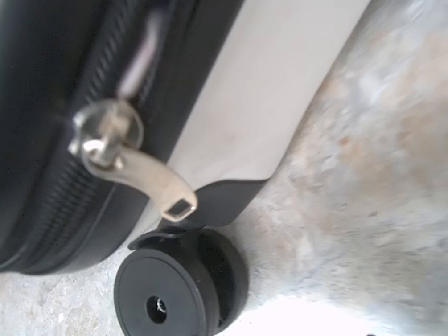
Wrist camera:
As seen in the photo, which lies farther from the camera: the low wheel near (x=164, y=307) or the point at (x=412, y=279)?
The low wheel near (x=164, y=307) is further away.
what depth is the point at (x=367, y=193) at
Depth: 132 millimeters.
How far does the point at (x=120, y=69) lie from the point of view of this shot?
It's roughly 70 millimeters from the lens.
